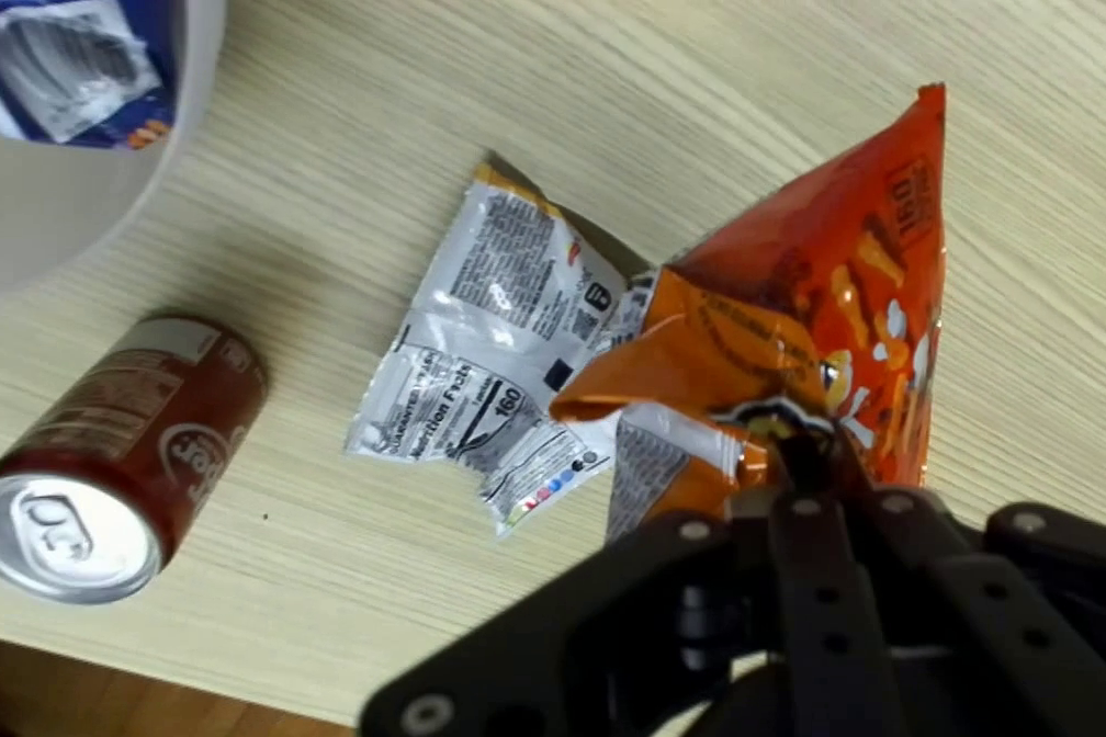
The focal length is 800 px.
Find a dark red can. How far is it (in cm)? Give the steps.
Position in the image: (128, 439)
Edges: (61, 397), (189, 527)
Size in pixels = sqrt((189 - 61)**2 + (527 - 397)**2) = 182 px
Real size ~ 5.8 cm
Depth = focal length * real size / size in pixels = 800 * 5.8 / 182 = 25.5 cm
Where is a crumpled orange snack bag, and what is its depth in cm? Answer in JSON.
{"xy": [879, 286], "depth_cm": 16.2}
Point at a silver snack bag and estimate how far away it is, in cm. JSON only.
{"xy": [500, 307], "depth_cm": 30.6}
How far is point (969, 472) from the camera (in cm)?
39.9
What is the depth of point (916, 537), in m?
0.115
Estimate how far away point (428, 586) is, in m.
0.408
